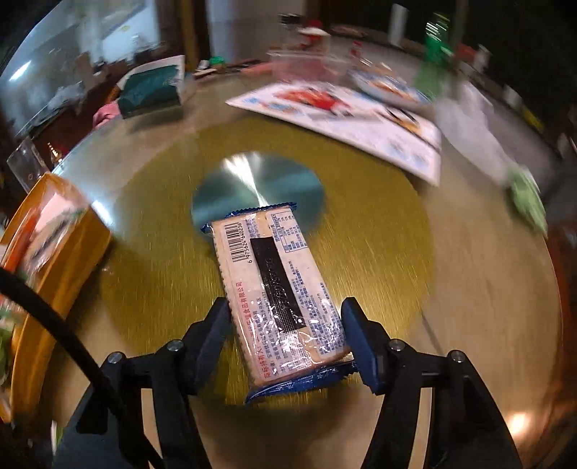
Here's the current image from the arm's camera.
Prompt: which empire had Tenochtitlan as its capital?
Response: the Aztec Empire

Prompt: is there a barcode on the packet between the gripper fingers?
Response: Yes, there's a barcode near one corner of it.

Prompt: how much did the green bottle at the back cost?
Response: Can't tell what it cost from a photo.

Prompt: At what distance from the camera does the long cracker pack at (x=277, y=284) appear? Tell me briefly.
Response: Somewhere near 12.0 cm.

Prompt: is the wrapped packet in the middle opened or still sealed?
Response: It looks still sealed.

